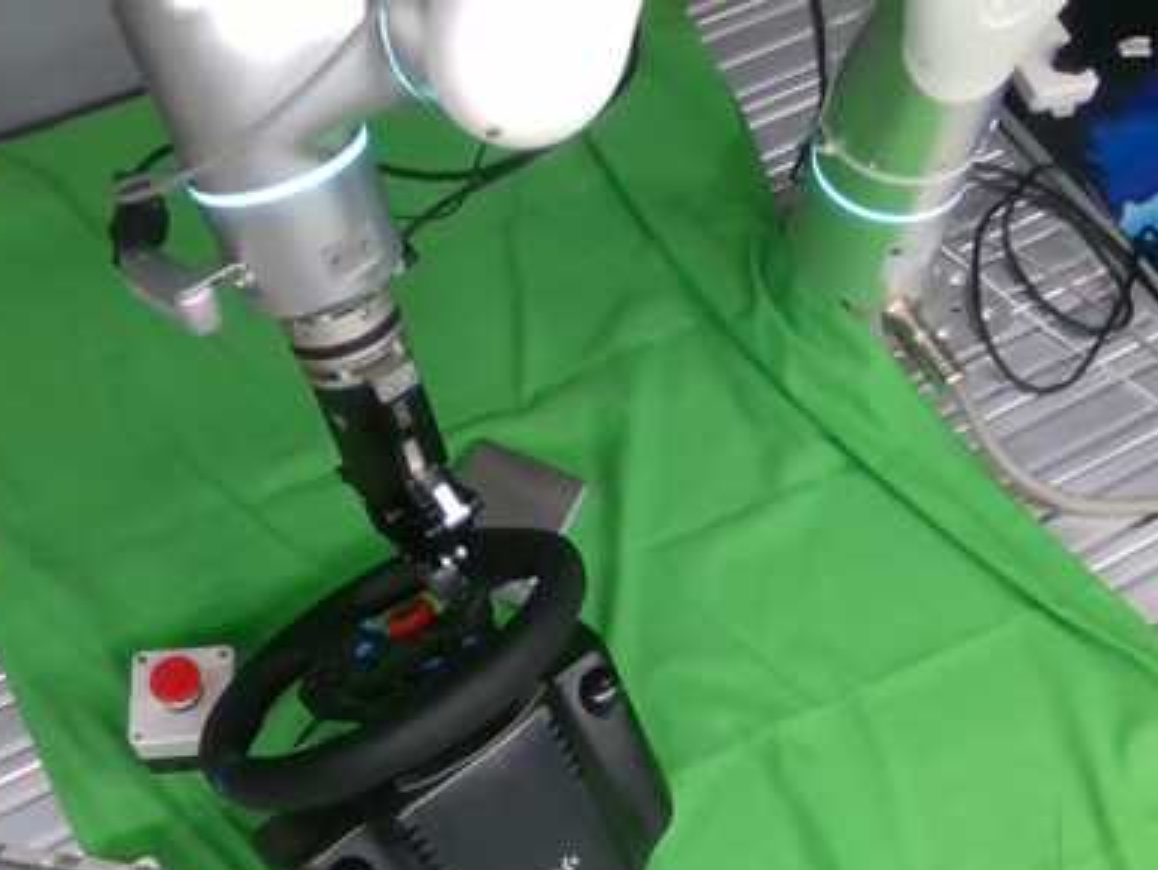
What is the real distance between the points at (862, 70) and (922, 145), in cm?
7.0
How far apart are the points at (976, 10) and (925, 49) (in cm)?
4.2
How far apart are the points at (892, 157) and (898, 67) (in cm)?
7.9
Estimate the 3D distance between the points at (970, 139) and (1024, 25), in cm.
11.2
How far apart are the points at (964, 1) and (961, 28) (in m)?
0.023
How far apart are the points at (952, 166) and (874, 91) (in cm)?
9.4
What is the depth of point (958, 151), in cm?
101.8
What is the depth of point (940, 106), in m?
0.970
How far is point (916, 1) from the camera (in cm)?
88.8
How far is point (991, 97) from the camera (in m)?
0.980
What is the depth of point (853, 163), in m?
1.044
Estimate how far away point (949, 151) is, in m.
1.014
